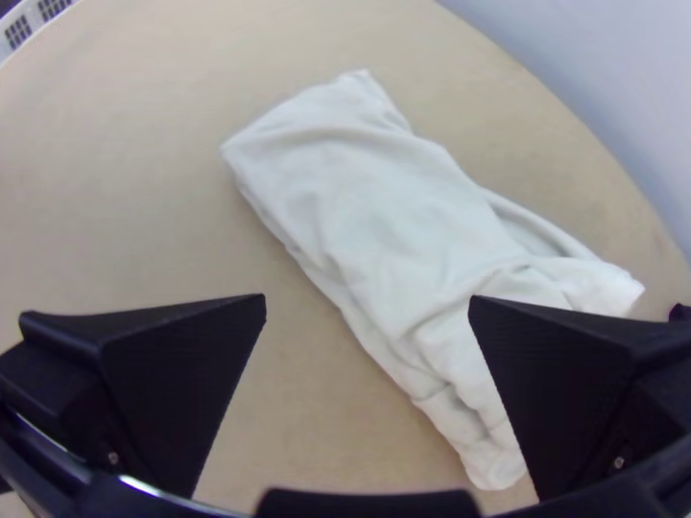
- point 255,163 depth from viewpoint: 19.3 centimeters
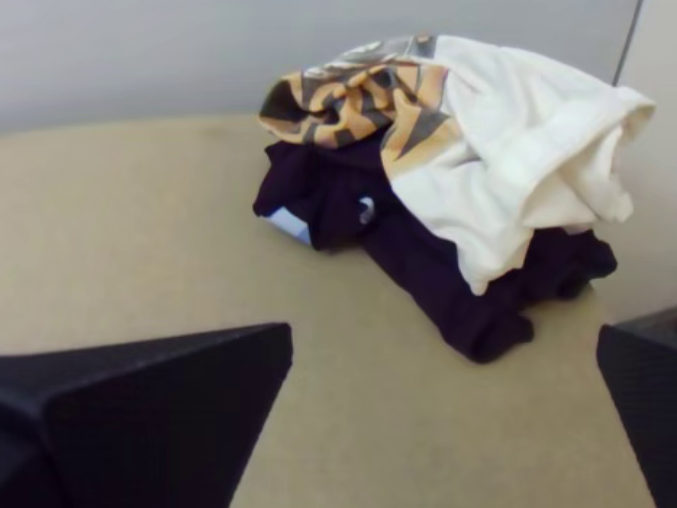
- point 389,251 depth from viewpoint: 37.8 centimeters
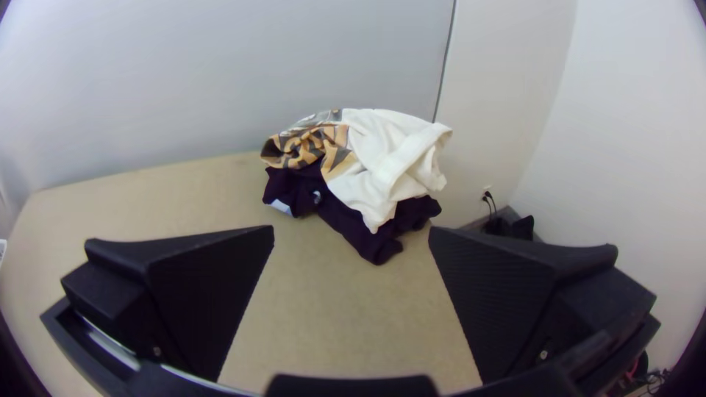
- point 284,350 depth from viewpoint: 23.1 centimeters
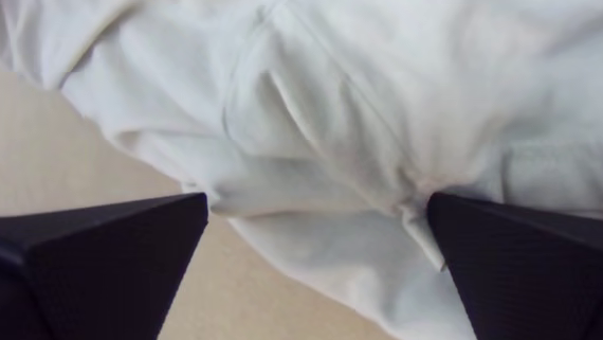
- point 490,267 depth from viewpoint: 7.3 centimeters
